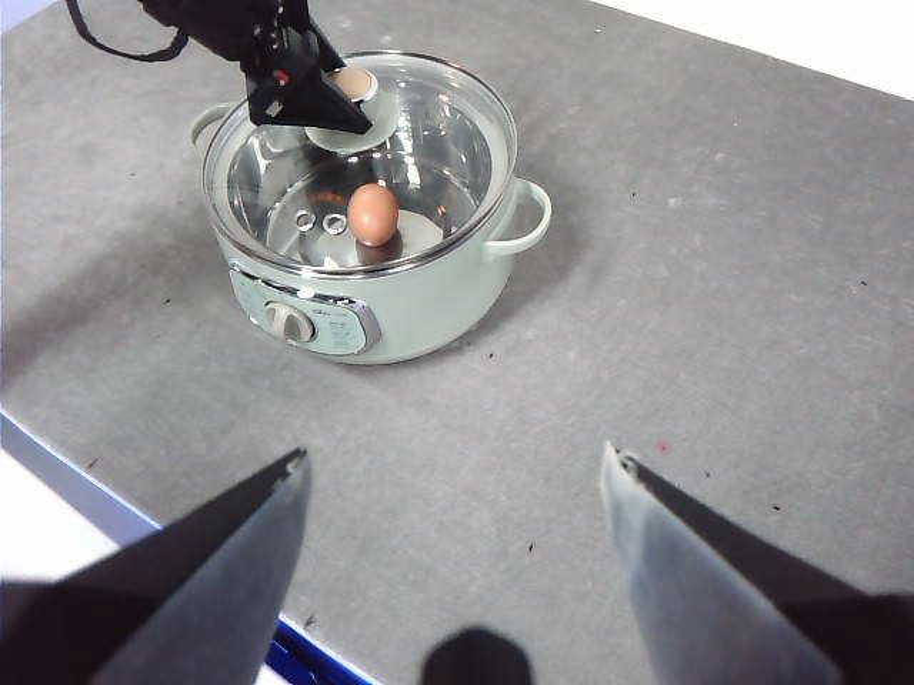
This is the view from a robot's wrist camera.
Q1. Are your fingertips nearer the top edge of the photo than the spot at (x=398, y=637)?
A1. yes

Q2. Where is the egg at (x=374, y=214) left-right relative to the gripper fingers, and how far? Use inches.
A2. left by 2.9 inches

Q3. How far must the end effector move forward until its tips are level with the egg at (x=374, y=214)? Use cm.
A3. 40.3 centimeters

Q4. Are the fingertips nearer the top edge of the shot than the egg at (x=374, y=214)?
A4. no

